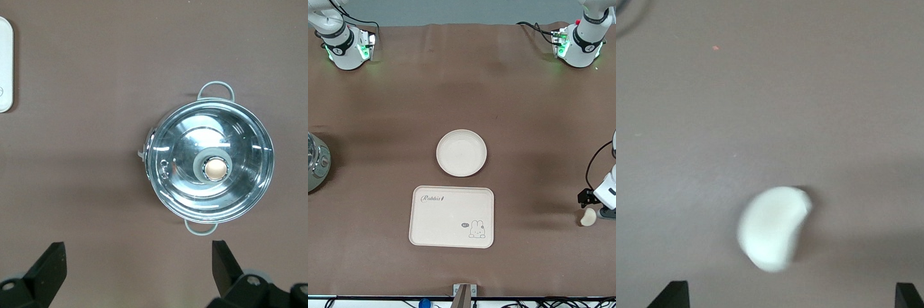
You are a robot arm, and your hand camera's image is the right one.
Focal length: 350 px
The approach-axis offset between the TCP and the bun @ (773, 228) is 13.0 centimeters.
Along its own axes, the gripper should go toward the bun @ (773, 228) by 2.4 centimeters left and 0.2 centimeters up.
